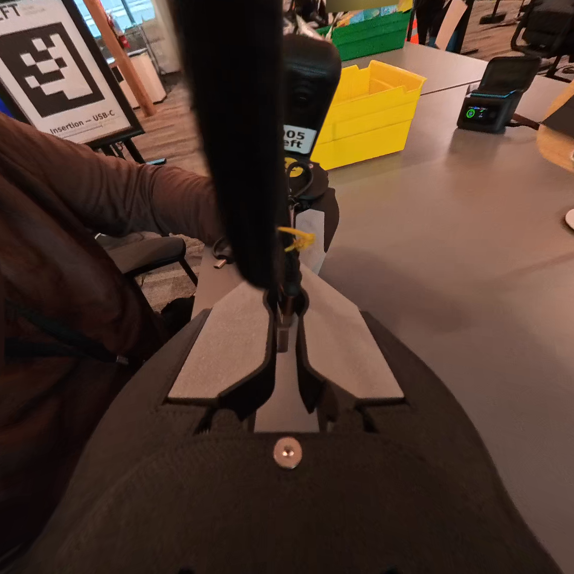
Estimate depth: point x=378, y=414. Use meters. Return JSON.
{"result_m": 0.060}
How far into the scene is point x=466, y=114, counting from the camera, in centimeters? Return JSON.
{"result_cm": 44.2}
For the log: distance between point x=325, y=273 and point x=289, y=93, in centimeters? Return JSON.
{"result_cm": 18.2}
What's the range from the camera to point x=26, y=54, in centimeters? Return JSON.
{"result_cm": 54.0}
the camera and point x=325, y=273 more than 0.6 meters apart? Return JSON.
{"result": false}
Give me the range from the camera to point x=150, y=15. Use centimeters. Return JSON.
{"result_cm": 460.5}
